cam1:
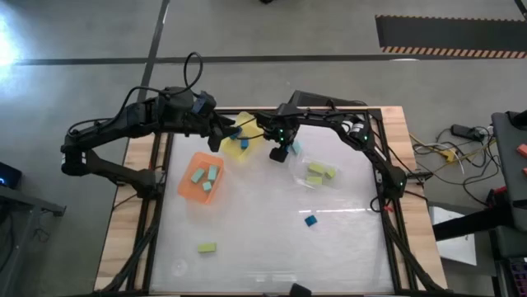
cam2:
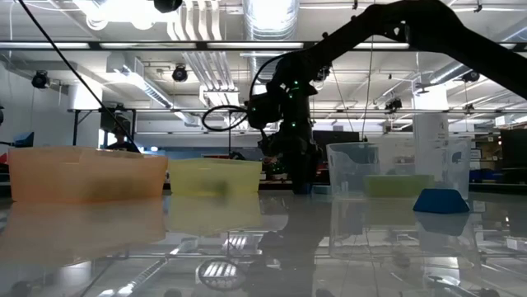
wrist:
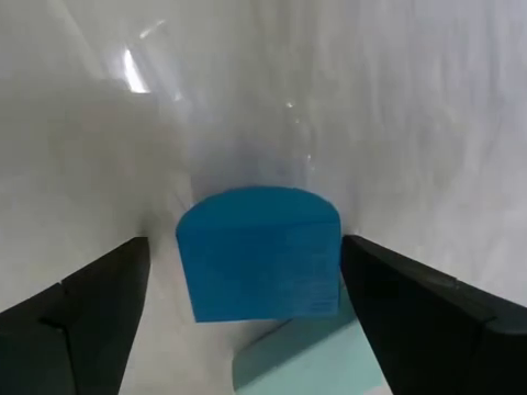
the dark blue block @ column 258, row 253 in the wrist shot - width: 41mm
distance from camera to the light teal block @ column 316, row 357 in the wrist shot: 113mm
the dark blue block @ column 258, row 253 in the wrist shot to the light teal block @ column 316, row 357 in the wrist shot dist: 47mm
